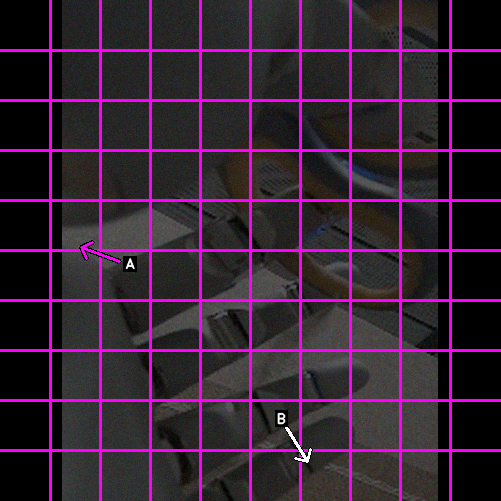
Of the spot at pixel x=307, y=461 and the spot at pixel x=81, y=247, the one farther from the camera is the spot at pixel x=81, y=247.
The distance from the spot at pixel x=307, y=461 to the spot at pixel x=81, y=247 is 63 cm.
